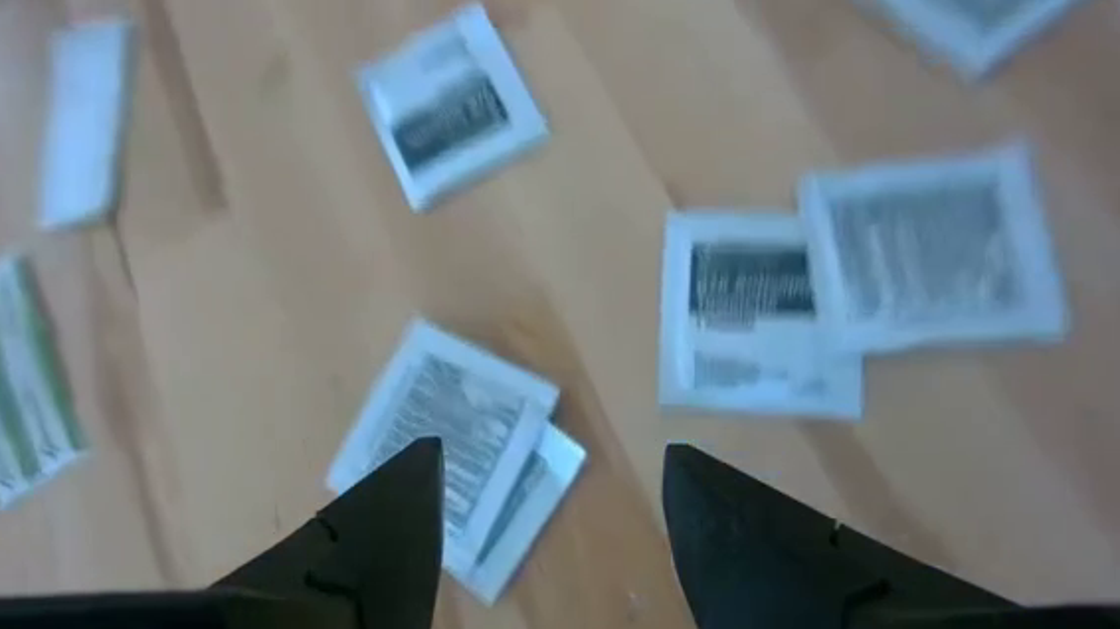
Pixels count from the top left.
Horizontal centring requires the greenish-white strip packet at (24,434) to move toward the right.
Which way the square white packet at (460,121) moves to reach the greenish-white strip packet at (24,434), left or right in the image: left.
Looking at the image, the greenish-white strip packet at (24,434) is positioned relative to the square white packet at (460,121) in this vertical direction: down.
